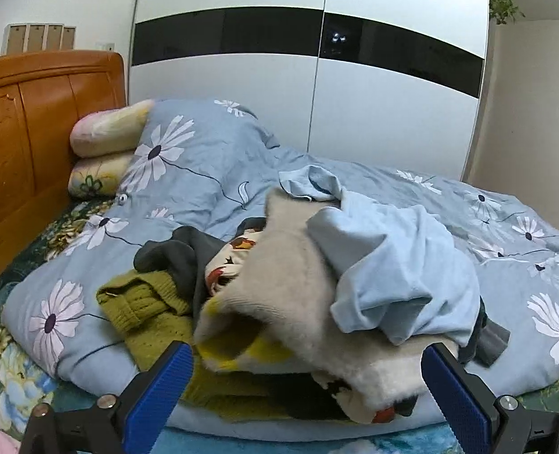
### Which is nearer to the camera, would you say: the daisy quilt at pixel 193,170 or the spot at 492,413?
the spot at 492,413

